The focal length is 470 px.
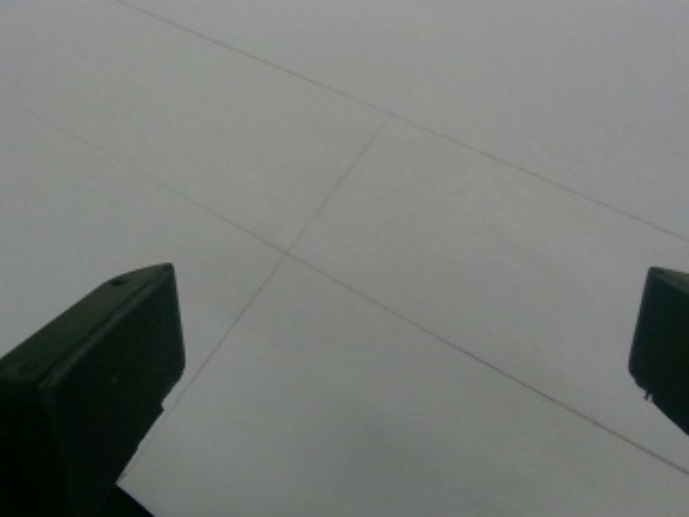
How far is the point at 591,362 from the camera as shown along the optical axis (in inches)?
7.05

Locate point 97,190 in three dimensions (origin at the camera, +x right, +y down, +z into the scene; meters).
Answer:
(-0.122, -0.034, 0.235)

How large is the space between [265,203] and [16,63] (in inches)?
7.38

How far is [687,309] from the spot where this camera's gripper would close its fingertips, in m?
0.058

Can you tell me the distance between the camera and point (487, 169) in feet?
0.728

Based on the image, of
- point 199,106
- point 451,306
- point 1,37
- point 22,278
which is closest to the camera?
point 451,306

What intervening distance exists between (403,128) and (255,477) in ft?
0.565

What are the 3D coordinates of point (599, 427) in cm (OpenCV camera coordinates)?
(9.5, 6.3, 16.9)

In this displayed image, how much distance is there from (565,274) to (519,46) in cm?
13.8

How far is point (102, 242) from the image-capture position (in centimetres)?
22.1

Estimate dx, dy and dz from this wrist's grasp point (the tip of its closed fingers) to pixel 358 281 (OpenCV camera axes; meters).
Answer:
(-0.007, 0.001, 0.091)

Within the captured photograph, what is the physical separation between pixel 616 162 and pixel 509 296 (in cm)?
9.0

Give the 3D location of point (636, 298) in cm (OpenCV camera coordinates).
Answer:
(12.1, 1.6, 18.9)

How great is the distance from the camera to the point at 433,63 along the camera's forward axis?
10.01 inches

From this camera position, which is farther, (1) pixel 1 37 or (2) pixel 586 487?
(1) pixel 1 37

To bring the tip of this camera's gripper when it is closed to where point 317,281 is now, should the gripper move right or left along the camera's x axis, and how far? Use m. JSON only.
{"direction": "left", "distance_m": 0.024}

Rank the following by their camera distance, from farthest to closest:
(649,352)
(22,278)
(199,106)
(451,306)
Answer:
(199,106), (22,278), (451,306), (649,352)

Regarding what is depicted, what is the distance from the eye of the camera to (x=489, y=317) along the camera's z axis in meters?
0.190

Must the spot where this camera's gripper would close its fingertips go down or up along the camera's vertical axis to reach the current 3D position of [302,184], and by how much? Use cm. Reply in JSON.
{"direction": "up", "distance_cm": 4.4}

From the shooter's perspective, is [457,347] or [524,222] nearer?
[457,347]

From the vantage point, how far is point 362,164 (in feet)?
0.749

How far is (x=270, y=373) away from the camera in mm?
188

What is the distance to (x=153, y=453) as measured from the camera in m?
0.179

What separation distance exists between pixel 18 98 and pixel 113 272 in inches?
5.35

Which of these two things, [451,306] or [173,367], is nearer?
[173,367]

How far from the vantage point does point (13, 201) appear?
235mm

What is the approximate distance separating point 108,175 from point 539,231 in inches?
8.27
